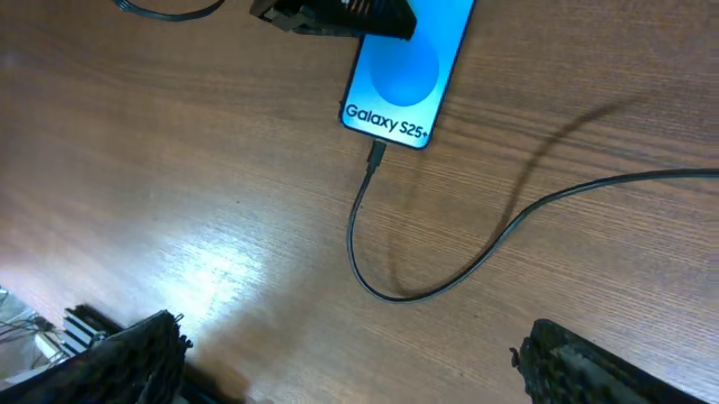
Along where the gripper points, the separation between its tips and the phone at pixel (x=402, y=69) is 228 millimetres.
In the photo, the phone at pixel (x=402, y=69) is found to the right of the gripper.
